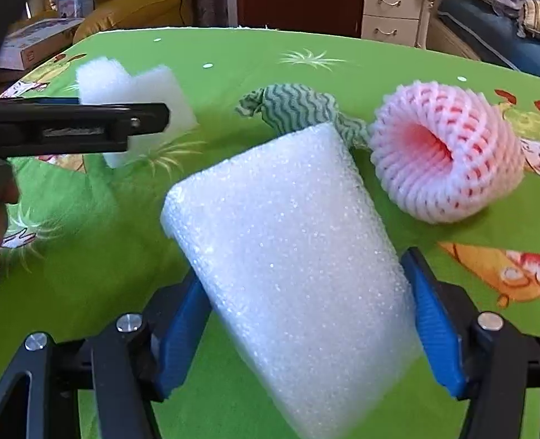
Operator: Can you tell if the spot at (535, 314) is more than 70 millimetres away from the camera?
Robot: Yes
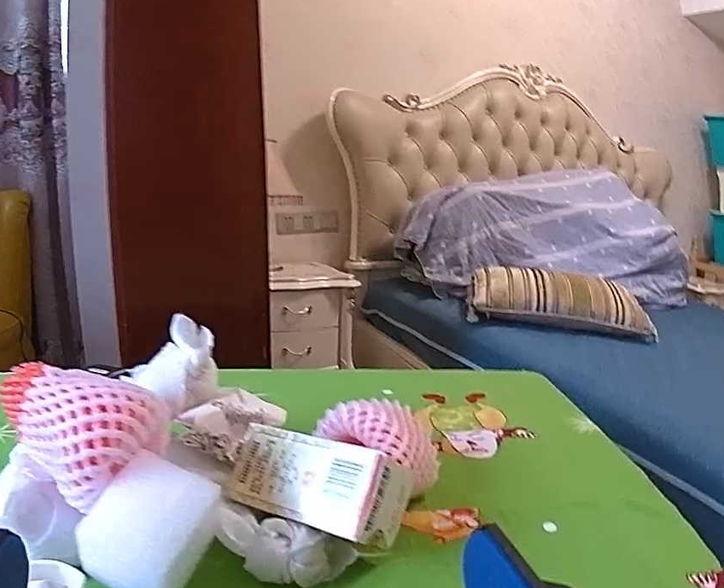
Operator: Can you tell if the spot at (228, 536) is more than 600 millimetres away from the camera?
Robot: No
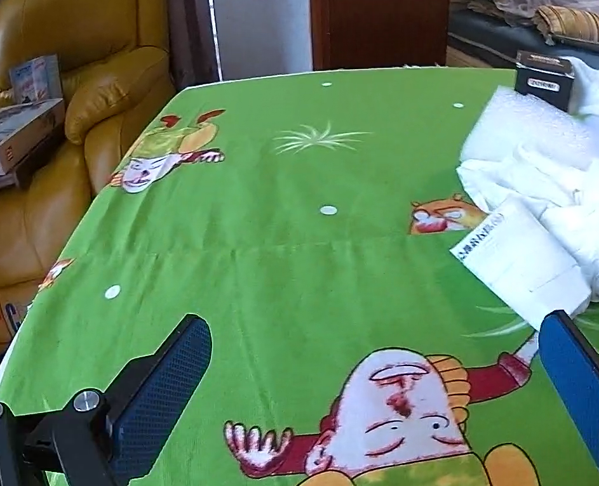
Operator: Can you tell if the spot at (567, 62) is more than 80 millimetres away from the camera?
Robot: Yes
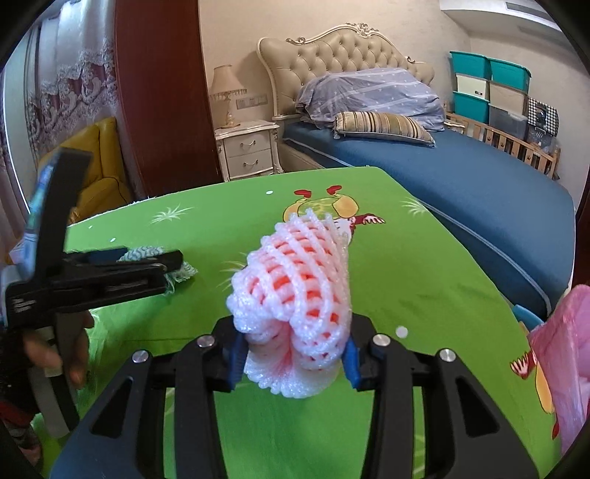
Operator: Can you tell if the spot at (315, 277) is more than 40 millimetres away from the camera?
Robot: Yes
